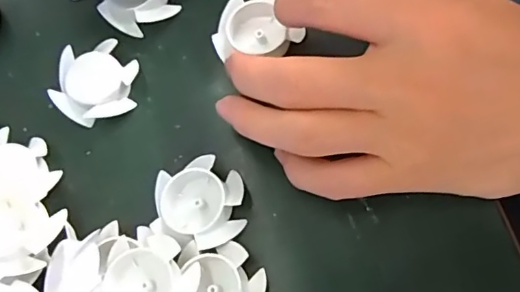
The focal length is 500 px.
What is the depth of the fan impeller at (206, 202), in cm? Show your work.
Opposite edges: (203, 155), (203, 250)
True size ≈ 4.0 cm
Size in the image = 250 - 155 = 95 px
Distance = focal length × true size / size in the image = 500 × 4.0 / 95 = 21.1 cm
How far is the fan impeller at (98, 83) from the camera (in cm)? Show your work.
Opposite edges: (48, 90), (130, 90)
True size ≈ 4.0 cm
Size in the image = 130 - 48 = 82 px
Distance = focal length × true size / size in the image = 500 × 4.0 / 82 = 24.4 cm
